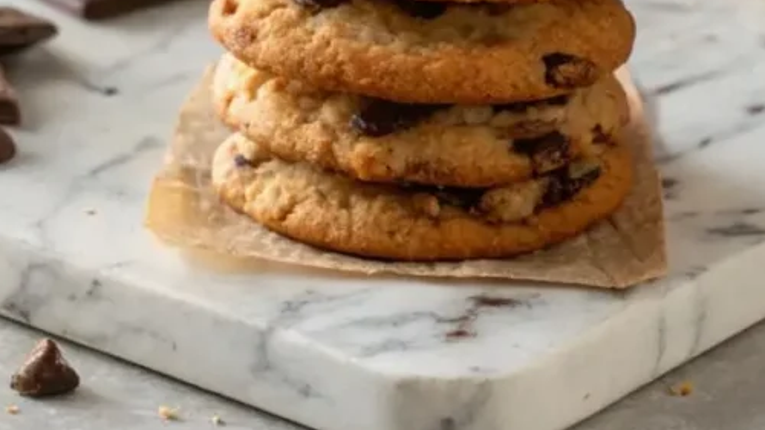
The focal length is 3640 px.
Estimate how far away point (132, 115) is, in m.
0.745
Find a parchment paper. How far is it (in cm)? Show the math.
Pixel: (257, 245)
Endpoints: (149, 198), (661, 241)
Size in the image = √((661 − 149)² + (241 − 198)²) = 514 px
Physical size ≈ 9.6 cm
Depth = focal length × physical size / size in the image = 3640 × 9.6 / 514 = 68.0 cm
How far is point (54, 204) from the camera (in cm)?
70.1
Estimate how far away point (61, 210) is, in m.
0.699
